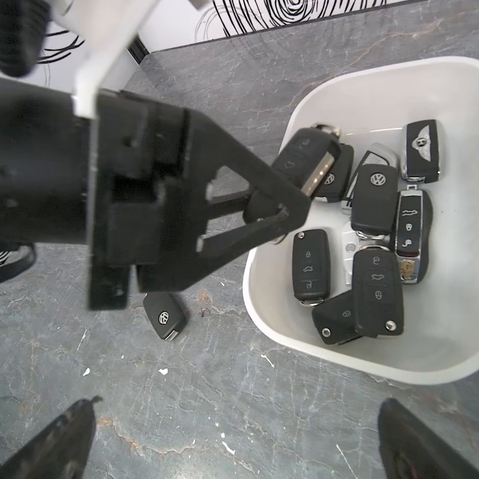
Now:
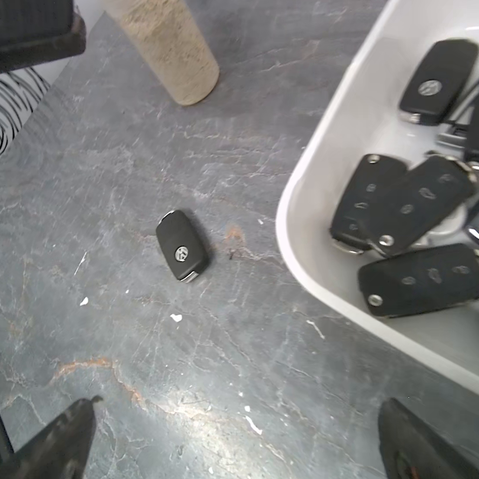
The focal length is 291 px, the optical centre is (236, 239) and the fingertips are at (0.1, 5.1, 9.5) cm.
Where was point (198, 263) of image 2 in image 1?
[177, 323]
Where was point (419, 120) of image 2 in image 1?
[328, 200]
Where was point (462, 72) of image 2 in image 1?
[346, 164]
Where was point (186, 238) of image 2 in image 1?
[167, 305]
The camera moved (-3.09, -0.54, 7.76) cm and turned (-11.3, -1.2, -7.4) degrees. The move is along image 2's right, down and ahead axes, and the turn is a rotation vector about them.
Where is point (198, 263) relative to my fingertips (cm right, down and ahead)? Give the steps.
In image 1: (177, 323)
Lens distortion: small
Corrected for the turn = (177, 323) rotated by (11.3, 1.2, 7.4) degrees = (179, 256)
Shift in x = 179 - 198 = -19 px
Pixels from centre = 179 - 236 = -57 px
Depth = (focal length × move right - pixels from centre × move ahead) / shift = (291 × (-3.09) - (-57) × 7.76) / (-19) = (-899.19 - (-442.32)) / (-19) = -456.87 / (-19) = 24.0 cm
Right of the camera ≈ -3.1 cm
Down from the camera ≈ 1.8 cm
From the fingertips = (right, down, depth) - fingertips = (-3.1, 1.8, 24.0) - (0.1, 5.1, 9.5) = (-3.2, -3.3, 14.5) cm
Would the fingertips close on that exact spot? no
